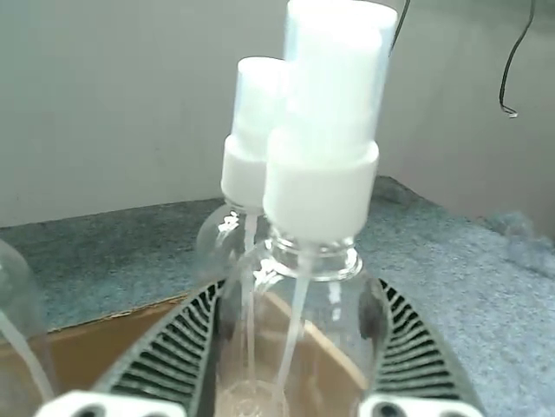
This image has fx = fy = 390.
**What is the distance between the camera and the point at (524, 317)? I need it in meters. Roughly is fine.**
Approximately 0.26 m

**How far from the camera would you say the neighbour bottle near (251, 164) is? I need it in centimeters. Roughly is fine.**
Approximately 11 cm

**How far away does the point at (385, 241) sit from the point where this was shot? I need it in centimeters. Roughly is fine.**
Approximately 34 cm

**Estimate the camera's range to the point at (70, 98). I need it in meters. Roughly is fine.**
Approximately 0.31 m

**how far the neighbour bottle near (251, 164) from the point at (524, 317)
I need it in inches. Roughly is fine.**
Approximately 9 in

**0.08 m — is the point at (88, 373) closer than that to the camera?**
Nope

